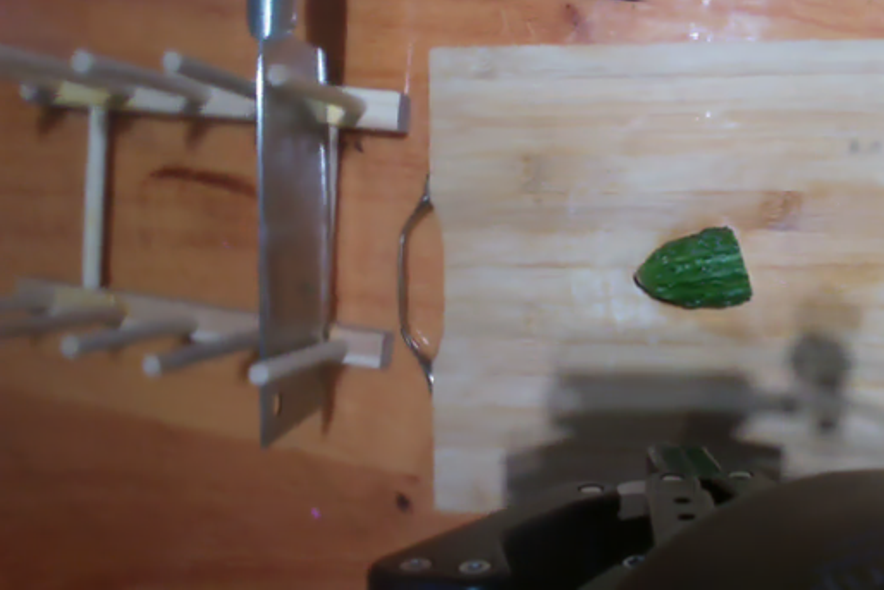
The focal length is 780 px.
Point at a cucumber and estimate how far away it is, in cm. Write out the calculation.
Location: (693, 274)
Endpoints: (645, 290), (742, 260)
Span in the image = sqrt((742 - 645)**2 + (290 - 260)**2) = 102 px
True span ~ 4.9 cm
Depth = focal length * true span / span in the image = 780 * 4.9 / 102 = 37.5 cm
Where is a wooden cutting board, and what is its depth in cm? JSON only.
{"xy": [881, 157], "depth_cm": 37.8}
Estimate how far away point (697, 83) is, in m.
0.386
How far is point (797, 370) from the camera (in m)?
0.388
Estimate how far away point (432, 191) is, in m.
0.404
